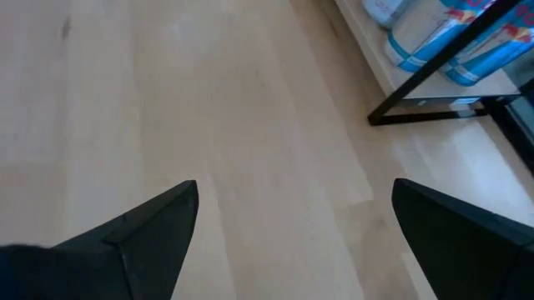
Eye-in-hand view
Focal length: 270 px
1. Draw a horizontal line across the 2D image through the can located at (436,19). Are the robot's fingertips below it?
Yes.
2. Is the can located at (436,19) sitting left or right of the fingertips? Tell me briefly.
Easy: right.
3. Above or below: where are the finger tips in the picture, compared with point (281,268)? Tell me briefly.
The finger tips appear above point (281,268) in the picture.
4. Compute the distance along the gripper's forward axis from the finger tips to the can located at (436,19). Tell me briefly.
152 millimeters ahead.
